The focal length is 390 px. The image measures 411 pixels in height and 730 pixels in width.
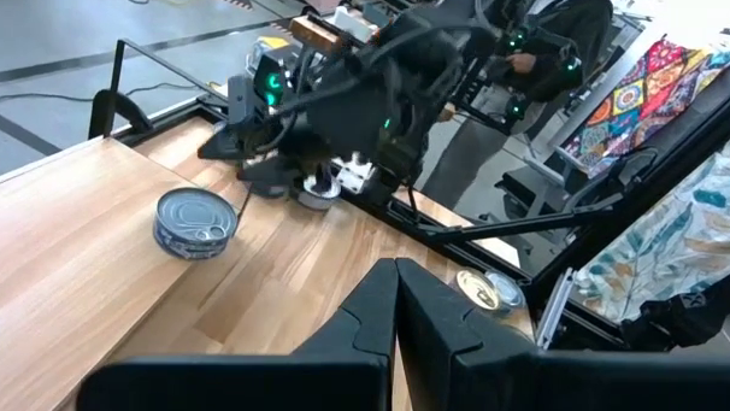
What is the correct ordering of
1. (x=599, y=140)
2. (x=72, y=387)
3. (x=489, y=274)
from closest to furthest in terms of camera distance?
(x=72, y=387) < (x=489, y=274) < (x=599, y=140)

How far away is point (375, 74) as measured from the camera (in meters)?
0.305

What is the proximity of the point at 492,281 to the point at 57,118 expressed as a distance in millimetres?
2033

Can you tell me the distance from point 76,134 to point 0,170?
385 millimetres

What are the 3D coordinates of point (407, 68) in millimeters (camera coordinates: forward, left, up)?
(355, -39, 124)

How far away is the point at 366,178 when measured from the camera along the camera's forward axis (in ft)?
2.453

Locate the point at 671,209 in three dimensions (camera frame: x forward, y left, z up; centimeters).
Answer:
(265.9, -210.1, -2.6)

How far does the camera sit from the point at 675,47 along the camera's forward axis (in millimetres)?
3574

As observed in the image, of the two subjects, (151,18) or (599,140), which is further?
(599,140)

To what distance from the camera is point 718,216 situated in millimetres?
2268

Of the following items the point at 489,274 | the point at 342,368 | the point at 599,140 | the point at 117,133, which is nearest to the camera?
the point at 342,368

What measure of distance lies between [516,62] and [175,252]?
1688 mm

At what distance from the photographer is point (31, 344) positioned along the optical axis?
296 millimetres

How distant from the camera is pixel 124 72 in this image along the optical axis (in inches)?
90.25

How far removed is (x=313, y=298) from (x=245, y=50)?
3.384 meters

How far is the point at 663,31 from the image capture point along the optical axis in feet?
12.606

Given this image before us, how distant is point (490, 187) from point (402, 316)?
2938 millimetres

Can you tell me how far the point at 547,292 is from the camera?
72.8cm

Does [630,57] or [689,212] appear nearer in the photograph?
[689,212]

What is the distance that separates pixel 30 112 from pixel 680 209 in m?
3.729

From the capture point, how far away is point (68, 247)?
36.9 cm

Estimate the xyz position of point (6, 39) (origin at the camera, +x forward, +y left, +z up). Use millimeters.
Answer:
(2006, 1862, 863)
